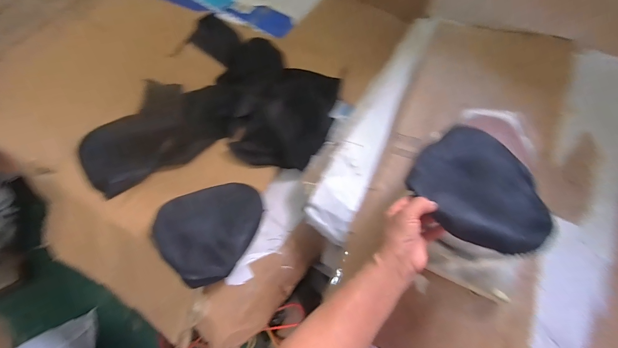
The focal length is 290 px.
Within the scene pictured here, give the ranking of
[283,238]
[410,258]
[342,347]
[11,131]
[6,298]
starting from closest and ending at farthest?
1. [342,347]
2. [410,258]
3. [283,238]
4. [11,131]
5. [6,298]

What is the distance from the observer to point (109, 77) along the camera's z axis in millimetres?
1031

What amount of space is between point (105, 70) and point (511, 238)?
1.276 metres

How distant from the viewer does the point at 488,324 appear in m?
0.575

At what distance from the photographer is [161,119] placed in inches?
35.38

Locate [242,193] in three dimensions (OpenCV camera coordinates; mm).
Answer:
(-186, 54, 812)

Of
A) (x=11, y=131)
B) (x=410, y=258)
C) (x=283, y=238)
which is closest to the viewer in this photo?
(x=410, y=258)

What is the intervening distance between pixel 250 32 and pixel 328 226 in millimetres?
729

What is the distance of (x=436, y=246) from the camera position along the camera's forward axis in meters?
0.552

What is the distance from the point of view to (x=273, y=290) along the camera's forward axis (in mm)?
765

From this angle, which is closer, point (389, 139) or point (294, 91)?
point (389, 139)

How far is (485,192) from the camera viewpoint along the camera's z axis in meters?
0.485

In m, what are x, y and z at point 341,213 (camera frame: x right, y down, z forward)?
(0.078, 0.095, 0.703)

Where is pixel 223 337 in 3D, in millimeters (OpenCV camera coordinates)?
(-212, 403, 719)

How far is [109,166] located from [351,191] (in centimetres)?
70.1

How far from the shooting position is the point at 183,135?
923 millimetres

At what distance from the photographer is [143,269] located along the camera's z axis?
2.614ft

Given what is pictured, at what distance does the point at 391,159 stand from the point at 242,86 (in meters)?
0.509

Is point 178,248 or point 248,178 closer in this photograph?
point 178,248

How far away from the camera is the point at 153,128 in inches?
35.10

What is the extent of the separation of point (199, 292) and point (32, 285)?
128.2cm

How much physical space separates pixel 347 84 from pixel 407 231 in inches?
31.55

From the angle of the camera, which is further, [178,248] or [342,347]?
[178,248]
